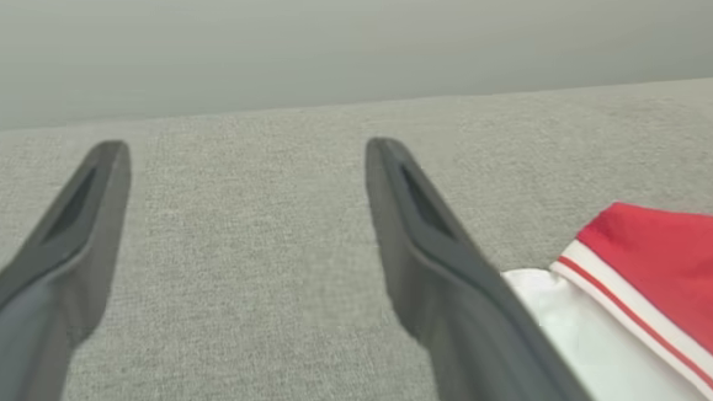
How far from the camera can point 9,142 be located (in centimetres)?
37.7

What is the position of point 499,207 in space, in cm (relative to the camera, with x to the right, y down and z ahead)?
(7.6, 0.2, 35.5)

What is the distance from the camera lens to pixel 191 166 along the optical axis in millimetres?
362

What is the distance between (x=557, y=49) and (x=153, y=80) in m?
0.46

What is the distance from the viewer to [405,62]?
699 millimetres

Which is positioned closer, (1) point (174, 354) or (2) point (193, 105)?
(1) point (174, 354)

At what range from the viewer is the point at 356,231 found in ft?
1.06

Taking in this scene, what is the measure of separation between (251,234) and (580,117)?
0.895 feet

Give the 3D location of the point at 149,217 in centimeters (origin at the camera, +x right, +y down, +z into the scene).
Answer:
(-11.1, 1.0, 31.6)

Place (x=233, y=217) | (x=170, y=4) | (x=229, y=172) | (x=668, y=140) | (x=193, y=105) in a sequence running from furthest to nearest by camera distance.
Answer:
(x=193, y=105) > (x=170, y=4) > (x=668, y=140) > (x=229, y=172) > (x=233, y=217)

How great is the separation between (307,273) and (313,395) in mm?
64

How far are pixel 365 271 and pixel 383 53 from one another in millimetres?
435

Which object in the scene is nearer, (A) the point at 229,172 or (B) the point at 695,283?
(B) the point at 695,283

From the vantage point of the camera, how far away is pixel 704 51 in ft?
2.56

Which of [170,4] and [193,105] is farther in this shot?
[193,105]

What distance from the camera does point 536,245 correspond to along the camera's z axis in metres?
0.33

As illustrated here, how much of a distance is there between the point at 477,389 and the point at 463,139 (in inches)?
13.96

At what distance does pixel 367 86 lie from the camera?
709mm

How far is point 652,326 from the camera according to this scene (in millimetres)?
271

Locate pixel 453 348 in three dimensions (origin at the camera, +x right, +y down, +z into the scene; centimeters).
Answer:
(1.1, 1.8, 7.9)

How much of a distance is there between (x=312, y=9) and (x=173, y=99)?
0.621ft

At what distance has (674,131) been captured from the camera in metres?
0.46

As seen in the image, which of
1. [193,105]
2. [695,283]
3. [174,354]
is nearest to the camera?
[174,354]
